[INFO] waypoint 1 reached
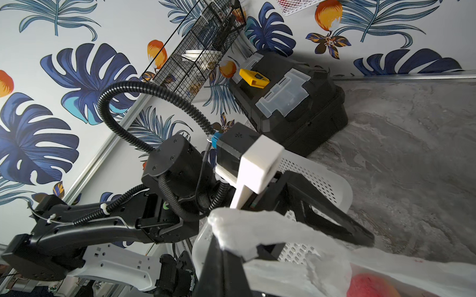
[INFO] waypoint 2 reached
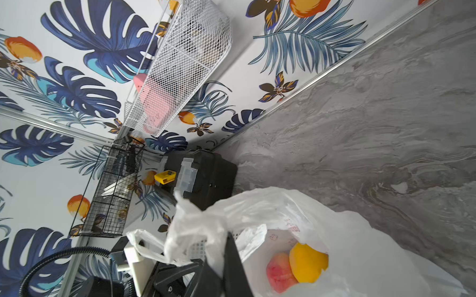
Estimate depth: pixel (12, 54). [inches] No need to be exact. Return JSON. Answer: {"value_in": 17}
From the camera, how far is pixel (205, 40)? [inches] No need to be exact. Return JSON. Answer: {"value_in": 14}
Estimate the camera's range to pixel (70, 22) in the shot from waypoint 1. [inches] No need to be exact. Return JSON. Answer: {"value_in": 19}
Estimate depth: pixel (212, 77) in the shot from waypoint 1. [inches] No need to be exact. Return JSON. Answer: {"value_in": 30}
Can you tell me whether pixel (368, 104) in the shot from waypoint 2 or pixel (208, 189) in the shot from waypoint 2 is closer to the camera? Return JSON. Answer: {"value": "pixel (368, 104) in the shot from waypoint 2"}
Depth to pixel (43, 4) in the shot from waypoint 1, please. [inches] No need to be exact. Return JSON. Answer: {"value_in": 17}
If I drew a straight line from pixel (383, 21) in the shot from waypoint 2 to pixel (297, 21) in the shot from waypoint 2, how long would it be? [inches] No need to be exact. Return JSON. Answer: {"value_in": 8}
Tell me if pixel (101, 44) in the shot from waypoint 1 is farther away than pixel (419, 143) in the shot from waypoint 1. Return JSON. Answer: {"value": true}
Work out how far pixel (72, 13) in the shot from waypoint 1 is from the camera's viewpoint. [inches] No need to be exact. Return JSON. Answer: {"value_in": 19}
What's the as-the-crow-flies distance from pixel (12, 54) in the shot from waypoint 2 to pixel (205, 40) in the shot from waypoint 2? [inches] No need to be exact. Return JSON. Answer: {"value_in": 22}
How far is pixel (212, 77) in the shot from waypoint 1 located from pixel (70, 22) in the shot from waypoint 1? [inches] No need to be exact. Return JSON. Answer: {"value_in": 19}
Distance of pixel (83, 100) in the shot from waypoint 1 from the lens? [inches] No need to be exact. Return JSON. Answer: {"value_in": 21}
